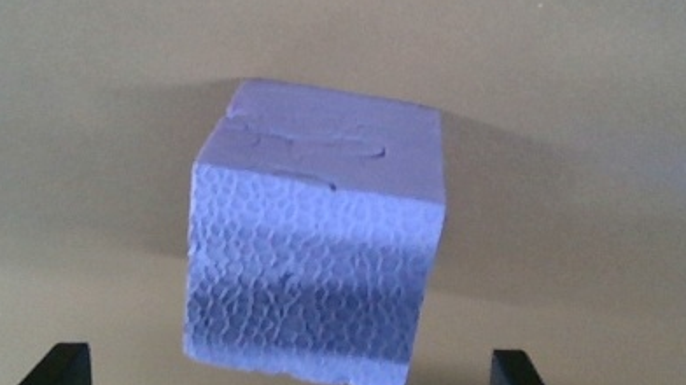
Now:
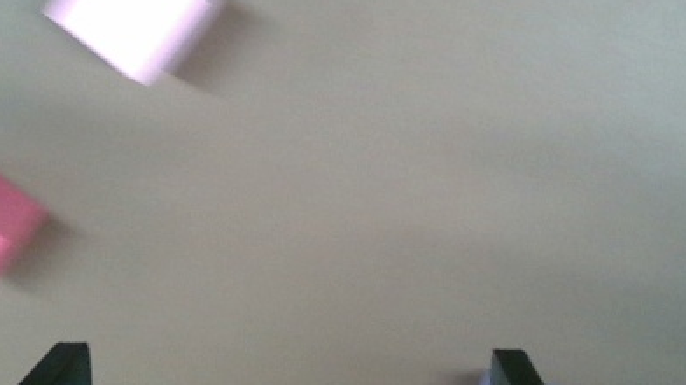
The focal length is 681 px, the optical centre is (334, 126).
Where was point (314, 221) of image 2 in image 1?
[190, 54]
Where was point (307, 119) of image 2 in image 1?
out of view
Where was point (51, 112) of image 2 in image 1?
out of view
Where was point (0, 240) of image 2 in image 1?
out of view
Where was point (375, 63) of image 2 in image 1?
out of view
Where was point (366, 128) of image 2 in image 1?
out of view
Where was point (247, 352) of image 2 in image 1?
[133, 319]
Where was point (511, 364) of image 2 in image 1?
on the gripper
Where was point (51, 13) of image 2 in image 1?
out of view
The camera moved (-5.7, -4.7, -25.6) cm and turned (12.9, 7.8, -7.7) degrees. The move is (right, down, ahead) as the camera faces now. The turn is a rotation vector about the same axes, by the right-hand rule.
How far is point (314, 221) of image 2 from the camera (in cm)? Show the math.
Match in image 1: (190, 54)
Lens distortion: small
With the camera's turn undone = (190, 54) rotated by (-12.9, -7.8, 7.7) degrees = (91, 182)
Disparity in x = 91 - 314 = -223 px
Pixels from centre = 91 - 334 = -243 px
Depth = (focal length * move right - pixels from centre * move ahead) / disparity = (681 * (-5.7) - (-243) * (-25.6)) / (-223) = (-3881.7 - 6220.8) / (-223) = -10102.5 / (-223) = 45.3 cm
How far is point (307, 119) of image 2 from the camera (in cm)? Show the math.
Match in image 1: out of view, so can't triangulate
Depth by eye ≈ 44.3 cm
